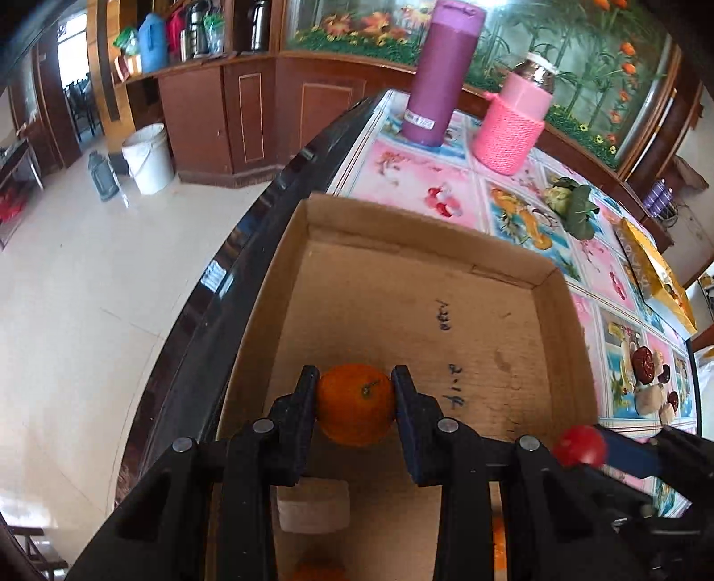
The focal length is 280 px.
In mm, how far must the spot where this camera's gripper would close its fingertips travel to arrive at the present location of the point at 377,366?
23

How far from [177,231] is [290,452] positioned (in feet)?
4.609

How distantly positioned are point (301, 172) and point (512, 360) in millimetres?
241

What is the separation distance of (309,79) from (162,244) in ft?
3.341

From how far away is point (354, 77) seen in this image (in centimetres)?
86.6

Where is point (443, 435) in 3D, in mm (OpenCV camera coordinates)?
(26, 40, 72)

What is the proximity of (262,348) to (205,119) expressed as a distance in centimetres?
138.8

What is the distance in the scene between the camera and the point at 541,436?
13.8 cm

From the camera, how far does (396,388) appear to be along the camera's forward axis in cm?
10.4

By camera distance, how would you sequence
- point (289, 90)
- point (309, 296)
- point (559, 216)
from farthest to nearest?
point (289, 90)
point (559, 216)
point (309, 296)

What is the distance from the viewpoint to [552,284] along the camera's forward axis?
0.593 feet

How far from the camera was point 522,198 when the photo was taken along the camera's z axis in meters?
0.296

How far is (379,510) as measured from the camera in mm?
108

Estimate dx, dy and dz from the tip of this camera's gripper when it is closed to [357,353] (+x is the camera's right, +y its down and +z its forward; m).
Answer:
(0.001, -0.005, 0.022)

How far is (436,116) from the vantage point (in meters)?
0.284

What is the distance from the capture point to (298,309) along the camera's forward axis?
163 mm

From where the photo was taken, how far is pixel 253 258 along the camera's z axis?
0.597 feet

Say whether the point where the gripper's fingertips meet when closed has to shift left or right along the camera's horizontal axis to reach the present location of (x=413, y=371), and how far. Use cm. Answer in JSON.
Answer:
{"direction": "right", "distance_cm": 3.3}

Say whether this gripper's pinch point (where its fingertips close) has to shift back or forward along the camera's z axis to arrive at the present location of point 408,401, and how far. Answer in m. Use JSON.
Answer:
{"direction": "back", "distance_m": 0.038}

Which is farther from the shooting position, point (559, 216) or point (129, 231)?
point (129, 231)

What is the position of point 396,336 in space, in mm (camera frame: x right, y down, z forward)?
(25, 21, 162)

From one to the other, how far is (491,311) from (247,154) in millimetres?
1425

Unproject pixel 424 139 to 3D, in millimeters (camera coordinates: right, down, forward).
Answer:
(92, -215, 312)

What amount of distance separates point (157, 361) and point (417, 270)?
18.8 cm

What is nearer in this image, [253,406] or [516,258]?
[253,406]

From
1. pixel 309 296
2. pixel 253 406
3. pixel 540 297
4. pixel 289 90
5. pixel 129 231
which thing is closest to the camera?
pixel 253 406
